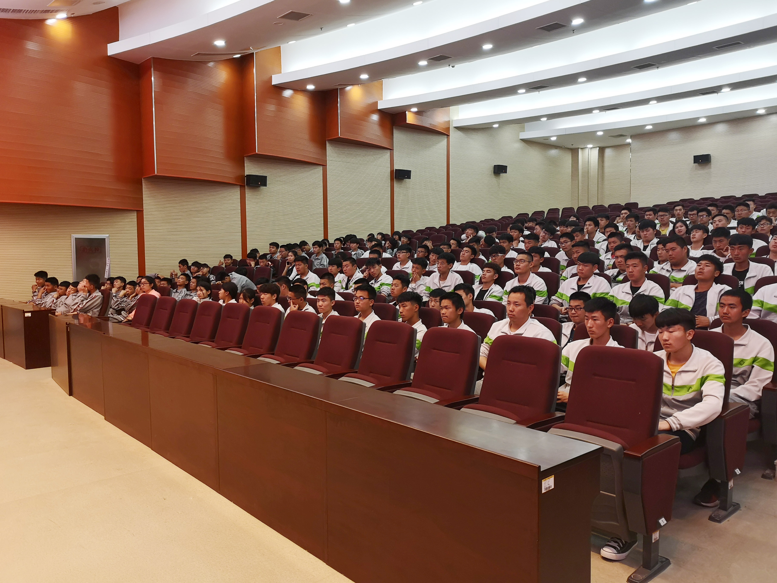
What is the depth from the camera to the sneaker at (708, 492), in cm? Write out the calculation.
Opposite edges: (710, 478), (710, 507)
Real span across the line of sight ≈ 17.6 cm
Span in pixels = 507 - 478 = 29 px
Focal length ≈ 610 px
Depth = focal length * real span / span in pixels = 610 * 17.6 / 29 = 370.2 cm
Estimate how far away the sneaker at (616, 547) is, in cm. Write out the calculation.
Opposite edges: (601, 548), (633, 547)
Real span across the line of sight ≈ 15.9 cm
Span in pixels = sqrt((633 - 601)^2 + (548 - 547)^2) = 32 px
Depth = focal length * real span / span in pixels = 610 * 15.9 / 32 = 303.1 cm
